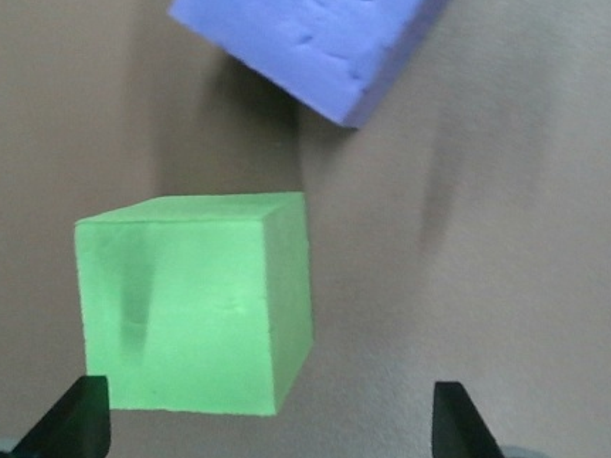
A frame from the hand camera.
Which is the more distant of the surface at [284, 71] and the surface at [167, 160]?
the surface at [167, 160]
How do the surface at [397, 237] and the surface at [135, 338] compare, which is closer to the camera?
the surface at [135, 338]
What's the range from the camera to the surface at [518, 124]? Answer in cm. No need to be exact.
approximately 19 cm
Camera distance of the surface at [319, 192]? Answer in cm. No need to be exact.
approximately 21 cm
